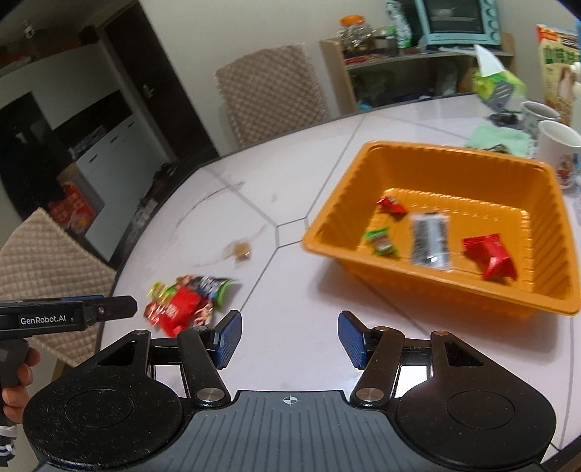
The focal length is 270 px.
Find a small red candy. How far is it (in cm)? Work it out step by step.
Position in the image: (390, 203)
Edge pixels: (381, 197), (404, 215)
Apparent span = sqrt((404 - 381)^2 + (215 - 197)^2) = 29 px
Actual span ≈ 3.7 cm
Depth = focal length * actual span / apparent span = 270 * 3.7 / 29 = 34.4 cm
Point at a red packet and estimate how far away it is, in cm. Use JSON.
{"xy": [489, 251], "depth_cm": 21.5}
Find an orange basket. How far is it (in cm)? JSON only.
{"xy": [487, 192], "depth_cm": 28.2}
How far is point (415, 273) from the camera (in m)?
0.197
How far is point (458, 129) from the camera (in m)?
0.432
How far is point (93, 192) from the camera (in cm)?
179.1
